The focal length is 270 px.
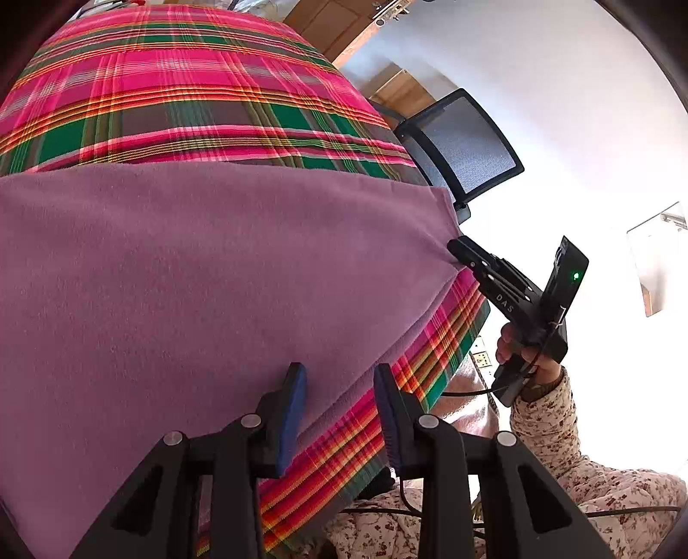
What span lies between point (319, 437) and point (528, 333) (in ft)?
0.69

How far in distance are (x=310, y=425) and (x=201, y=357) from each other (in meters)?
0.06

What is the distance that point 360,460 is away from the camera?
0.446 feet

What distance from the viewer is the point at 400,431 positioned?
0.07 meters

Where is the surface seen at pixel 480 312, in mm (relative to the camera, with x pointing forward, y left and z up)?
(302, -176, -14)

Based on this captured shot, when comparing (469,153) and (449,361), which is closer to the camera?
(449,361)

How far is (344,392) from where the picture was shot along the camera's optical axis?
13.9 centimetres

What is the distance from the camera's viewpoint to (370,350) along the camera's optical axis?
0.16m

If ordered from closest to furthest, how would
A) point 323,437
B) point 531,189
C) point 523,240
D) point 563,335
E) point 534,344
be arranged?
point 323,437 < point 563,335 < point 534,344 < point 531,189 < point 523,240

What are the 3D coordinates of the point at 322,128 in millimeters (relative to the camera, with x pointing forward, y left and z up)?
(225, 19, 175)

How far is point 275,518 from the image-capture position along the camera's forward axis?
95mm

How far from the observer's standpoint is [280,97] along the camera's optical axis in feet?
0.66

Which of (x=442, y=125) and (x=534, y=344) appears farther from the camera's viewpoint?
(x=442, y=125)

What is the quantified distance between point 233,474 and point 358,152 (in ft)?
0.94

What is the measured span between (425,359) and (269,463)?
16.2cm

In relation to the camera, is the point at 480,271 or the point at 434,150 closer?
the point at 480,271

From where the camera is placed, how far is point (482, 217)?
3.159 feet

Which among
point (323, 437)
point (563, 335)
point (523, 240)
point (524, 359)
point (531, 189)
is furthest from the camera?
point (523, 240)

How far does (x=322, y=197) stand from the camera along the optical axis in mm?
162

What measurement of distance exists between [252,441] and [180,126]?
0.19 metres

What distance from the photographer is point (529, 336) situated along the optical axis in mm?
206

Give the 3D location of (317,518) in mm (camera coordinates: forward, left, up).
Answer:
(107, 13, -117)

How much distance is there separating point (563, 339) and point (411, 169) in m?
0.28
